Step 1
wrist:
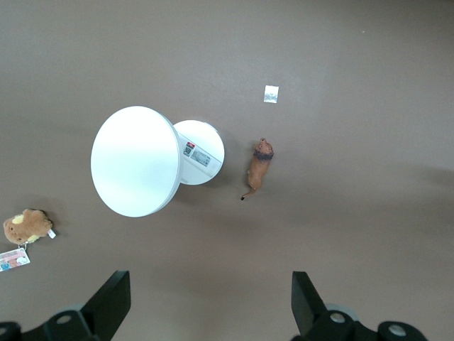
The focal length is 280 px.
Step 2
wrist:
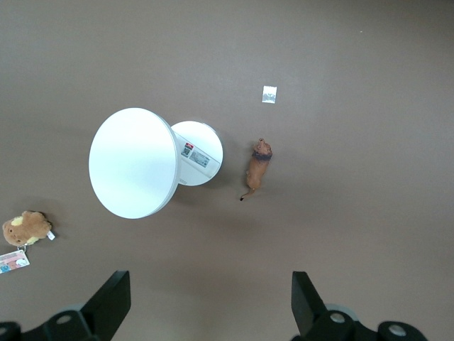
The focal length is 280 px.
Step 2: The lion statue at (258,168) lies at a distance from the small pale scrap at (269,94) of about 14.1 cm.
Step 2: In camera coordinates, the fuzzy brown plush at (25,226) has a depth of 53.3 cm.
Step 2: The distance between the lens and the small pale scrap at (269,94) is 50.6 cm.
